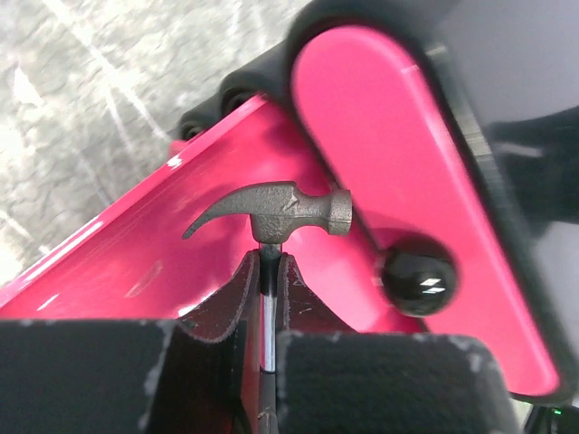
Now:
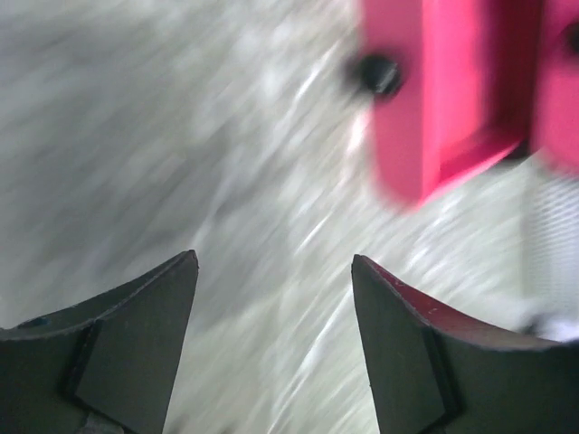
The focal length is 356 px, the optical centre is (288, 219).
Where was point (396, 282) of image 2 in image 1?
on the gripper
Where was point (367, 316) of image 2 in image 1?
on the gripper
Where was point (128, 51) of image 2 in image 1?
out of view
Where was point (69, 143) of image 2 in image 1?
out of view
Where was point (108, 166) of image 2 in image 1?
out of view
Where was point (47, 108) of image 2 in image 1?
out of view
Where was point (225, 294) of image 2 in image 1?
out of view
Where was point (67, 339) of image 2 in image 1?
on the gripper
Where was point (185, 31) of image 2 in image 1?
out of view
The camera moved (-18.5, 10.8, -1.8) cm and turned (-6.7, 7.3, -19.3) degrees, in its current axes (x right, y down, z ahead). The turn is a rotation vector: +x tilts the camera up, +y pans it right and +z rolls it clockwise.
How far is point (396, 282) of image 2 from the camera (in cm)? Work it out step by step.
In image 1: it moves with the camera, so can't triangulate
Depth ≈ 11.0 cm
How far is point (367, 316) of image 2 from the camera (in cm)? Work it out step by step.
In image 1: it moves with the camera, so can't triangulate
Depth ≈ 12.1 cm
